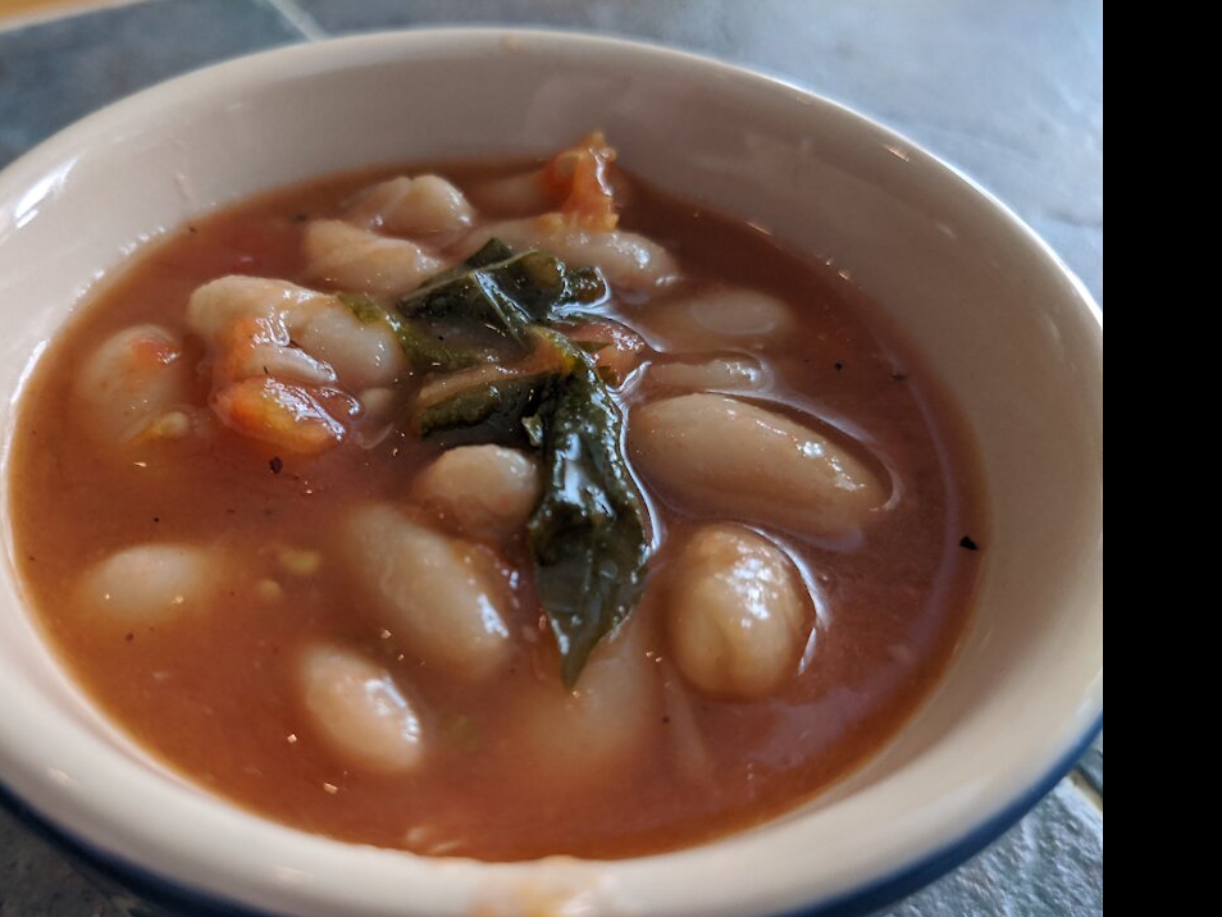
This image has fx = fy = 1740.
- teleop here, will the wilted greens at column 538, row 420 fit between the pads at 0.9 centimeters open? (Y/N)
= N
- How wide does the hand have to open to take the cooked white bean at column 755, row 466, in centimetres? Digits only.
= 1.0
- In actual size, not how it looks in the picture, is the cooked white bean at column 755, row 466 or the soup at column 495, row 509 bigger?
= soup
